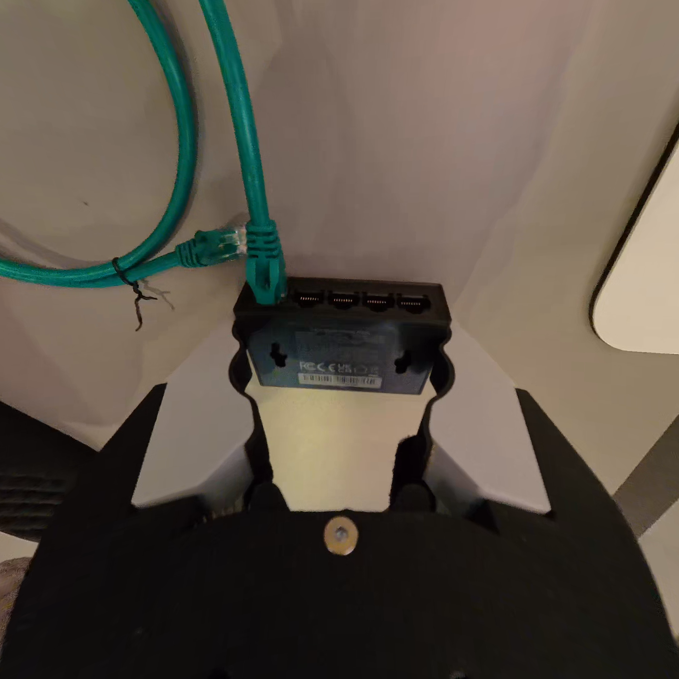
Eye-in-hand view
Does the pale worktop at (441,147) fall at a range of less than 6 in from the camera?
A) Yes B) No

A

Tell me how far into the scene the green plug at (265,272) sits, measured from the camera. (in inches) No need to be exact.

4 in

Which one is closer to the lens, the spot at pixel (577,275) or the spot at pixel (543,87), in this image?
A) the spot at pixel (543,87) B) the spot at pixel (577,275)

A

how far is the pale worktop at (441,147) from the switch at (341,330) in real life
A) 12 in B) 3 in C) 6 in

B

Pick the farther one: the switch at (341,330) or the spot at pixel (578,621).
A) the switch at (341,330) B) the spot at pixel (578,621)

A

